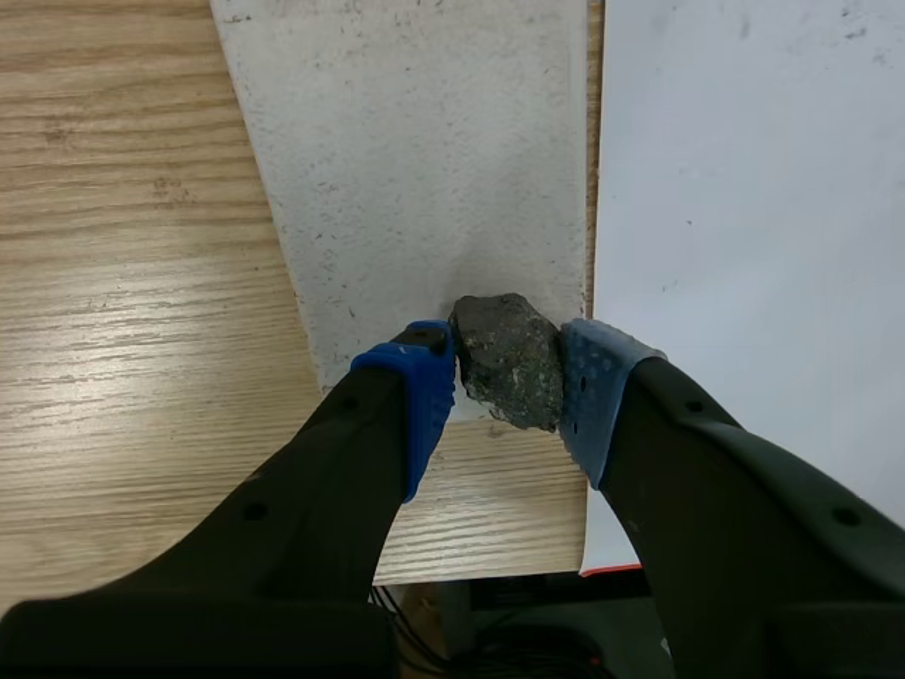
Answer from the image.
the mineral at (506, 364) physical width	22mm
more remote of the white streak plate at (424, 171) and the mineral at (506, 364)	the mineral
